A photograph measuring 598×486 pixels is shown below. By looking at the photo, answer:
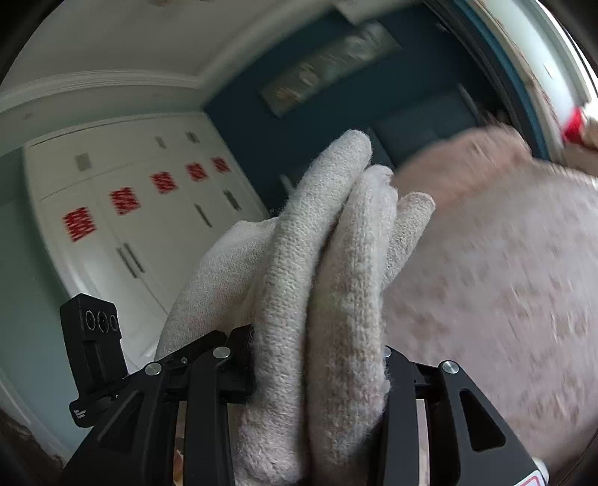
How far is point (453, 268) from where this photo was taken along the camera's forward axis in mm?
636

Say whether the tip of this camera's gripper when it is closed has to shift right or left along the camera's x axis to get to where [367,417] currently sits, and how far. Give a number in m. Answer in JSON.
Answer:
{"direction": "right", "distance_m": 0.019}

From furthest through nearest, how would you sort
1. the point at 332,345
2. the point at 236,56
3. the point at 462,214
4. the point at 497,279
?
the point at 236,56 → the point at 462,214 → the point at 497,279 → the point at 332,345

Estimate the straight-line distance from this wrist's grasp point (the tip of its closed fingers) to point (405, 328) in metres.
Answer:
0.548

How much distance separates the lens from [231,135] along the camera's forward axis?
2234 mm

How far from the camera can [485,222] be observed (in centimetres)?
70.1

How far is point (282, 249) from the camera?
82 mm

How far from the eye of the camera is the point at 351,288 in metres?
0.071

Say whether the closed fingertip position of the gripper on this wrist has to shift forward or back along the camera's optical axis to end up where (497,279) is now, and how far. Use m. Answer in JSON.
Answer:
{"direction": "forward", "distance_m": 0.333}

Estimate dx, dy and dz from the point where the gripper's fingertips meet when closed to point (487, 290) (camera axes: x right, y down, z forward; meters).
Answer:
(0.504, 0.070, 0.335)

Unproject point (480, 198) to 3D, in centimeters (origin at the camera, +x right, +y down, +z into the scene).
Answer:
(90.5, -26.3, 87.6)

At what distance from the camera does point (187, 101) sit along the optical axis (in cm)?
184.6

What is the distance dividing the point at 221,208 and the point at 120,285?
1.168m

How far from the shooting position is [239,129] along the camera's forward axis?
2176 millimetres

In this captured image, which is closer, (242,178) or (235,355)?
(235,355)

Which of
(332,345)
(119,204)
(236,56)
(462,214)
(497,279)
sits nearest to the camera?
(332,345)

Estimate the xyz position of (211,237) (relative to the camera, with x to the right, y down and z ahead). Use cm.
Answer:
(-71.3, -10.8, 178.0)

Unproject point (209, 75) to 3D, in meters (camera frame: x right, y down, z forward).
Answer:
(-0.922, -1.795, 1.732)

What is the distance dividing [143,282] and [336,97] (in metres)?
2.112

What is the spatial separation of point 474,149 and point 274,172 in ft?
6.003

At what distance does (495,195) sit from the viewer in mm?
801

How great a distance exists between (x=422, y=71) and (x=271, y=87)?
1461 mm

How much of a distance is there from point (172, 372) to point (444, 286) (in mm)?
725

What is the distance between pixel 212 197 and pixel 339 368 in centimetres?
209.4

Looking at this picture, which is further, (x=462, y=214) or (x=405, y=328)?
(x=462, y=214)

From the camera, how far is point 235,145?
226.8cm

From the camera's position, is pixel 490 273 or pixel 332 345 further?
pixel 490 273
